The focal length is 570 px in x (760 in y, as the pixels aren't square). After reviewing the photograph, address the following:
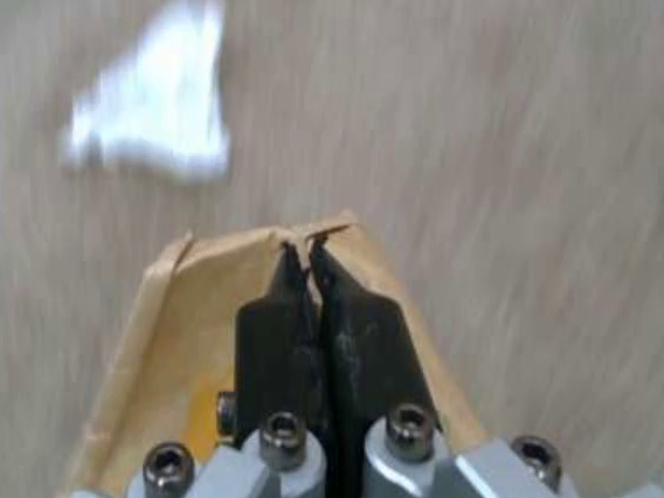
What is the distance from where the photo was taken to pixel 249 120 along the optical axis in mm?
363

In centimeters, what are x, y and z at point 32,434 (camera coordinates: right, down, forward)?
(-16.0, 7.4, 28.1)

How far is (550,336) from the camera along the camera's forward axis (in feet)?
0.908

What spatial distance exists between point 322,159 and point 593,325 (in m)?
0.156

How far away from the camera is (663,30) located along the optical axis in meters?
0.353

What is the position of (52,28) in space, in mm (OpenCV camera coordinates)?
(-226, -134, 439)

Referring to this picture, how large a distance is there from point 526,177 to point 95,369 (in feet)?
0.804

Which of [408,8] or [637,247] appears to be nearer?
[637,247]

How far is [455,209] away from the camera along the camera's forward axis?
31.5 centimetres

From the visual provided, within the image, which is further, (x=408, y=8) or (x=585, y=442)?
(x=408, y=8)

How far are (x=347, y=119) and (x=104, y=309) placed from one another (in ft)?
0.550

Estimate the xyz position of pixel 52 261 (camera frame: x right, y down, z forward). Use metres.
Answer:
(-0.173, 0.005, 0.331)

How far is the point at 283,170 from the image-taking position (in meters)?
0.342

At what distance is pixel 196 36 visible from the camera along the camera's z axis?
1.238 ft

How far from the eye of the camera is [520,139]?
33.0 cm

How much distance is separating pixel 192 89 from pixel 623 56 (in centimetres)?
25.2

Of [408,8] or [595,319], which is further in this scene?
[408,8]

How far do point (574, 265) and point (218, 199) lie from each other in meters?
0.193

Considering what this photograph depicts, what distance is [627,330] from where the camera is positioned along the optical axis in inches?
10.78

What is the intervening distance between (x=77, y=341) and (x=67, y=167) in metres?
0.108

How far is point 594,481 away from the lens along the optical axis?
0.246m
